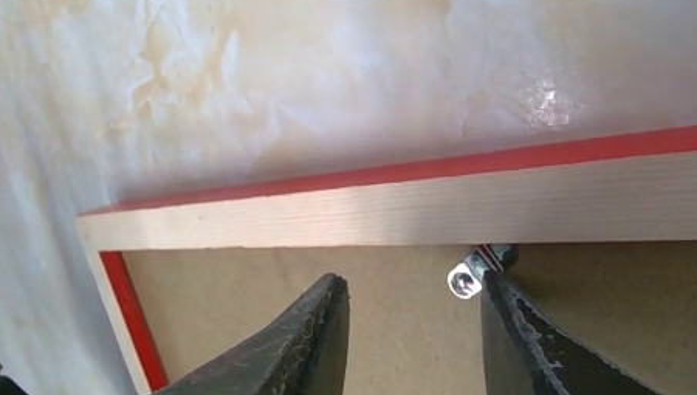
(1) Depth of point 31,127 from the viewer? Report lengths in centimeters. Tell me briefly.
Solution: The camera is separated from point 31,127 by 35.6 centimeters.
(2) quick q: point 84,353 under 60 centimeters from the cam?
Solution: yes
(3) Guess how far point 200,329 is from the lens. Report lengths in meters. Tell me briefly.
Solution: Seen from the camera, point 200,329 lies at a depth of 0.271 meters.
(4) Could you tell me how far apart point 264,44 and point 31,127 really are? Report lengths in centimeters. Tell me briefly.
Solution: The estimated distance from point 31,127 to point 264,44 is 20.5 centimeters.
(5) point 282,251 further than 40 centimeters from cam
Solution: no
